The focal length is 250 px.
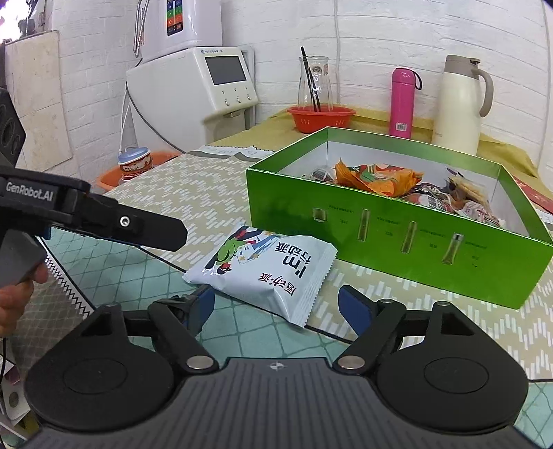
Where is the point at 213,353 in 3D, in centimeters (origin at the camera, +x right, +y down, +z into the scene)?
(-4.2, 8.4, 15.0)

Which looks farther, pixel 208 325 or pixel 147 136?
pixel 147 136

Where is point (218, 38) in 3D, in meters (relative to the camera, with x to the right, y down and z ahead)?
(-0.193, -0.602, 0.660)

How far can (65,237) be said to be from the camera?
27.3 centimetres

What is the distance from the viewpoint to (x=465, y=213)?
176mm

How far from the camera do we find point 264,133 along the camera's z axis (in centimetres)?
66.0

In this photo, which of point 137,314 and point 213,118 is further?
point 213,118

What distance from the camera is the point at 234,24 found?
0.702m

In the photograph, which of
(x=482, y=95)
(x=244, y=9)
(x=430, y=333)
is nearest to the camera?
(x=430, y=333)

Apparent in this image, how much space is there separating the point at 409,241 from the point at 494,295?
3.83 inches

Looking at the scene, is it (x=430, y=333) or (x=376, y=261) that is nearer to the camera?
(x=430, y=333)

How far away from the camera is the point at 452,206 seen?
7.56 inches

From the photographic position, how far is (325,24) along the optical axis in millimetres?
589

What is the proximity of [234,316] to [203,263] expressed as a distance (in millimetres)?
55

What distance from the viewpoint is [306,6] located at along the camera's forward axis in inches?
22.70

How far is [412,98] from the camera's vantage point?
54.4cm

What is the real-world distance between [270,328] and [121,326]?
11.7 cm

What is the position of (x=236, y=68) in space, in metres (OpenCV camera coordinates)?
(-0.132, -0.503, 0.715)

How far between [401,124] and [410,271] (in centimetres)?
53.8

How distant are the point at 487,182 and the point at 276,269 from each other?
32.8 centimetres

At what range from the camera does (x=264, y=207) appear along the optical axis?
0.238m

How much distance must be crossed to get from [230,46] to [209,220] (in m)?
0.707

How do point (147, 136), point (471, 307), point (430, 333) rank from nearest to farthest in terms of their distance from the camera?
point (430, 333) < point (471, 307) < point (147, 136)
